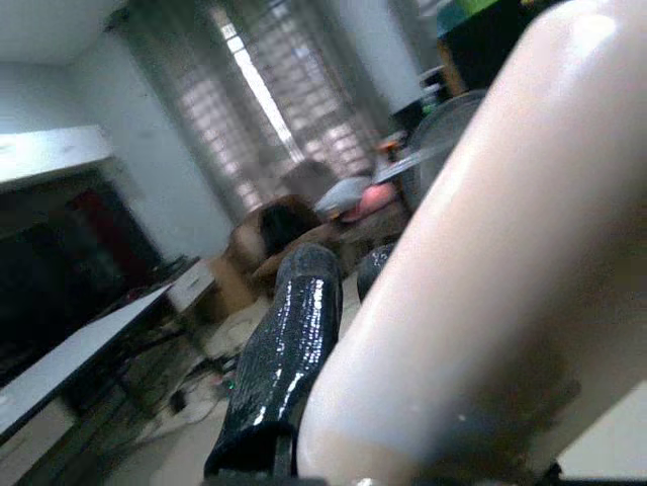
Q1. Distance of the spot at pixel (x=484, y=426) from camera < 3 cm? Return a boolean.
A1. false

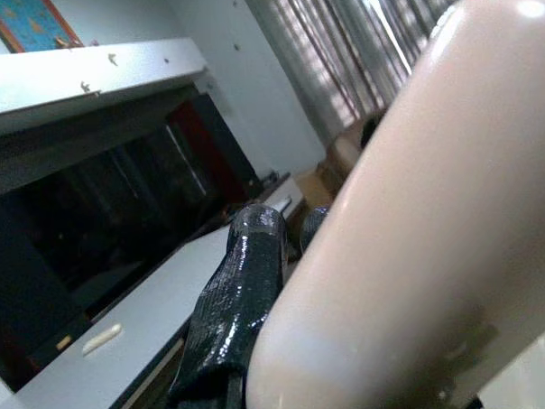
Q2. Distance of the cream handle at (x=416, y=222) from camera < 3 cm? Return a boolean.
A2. false

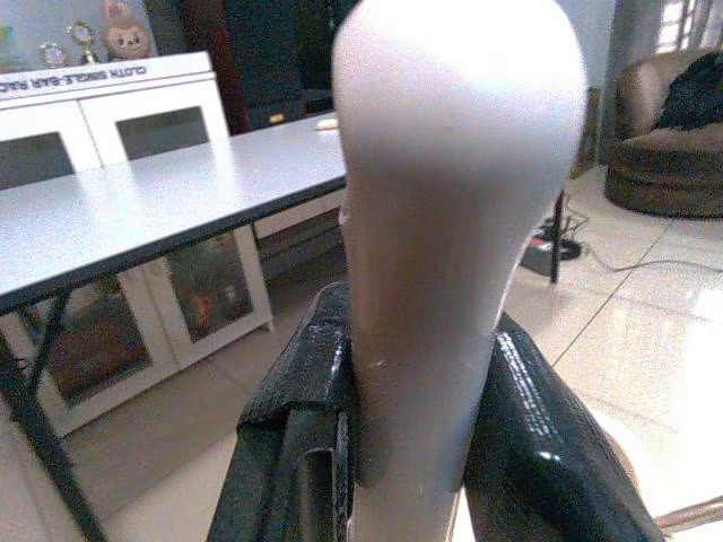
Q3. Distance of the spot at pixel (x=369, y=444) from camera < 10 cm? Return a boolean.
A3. true

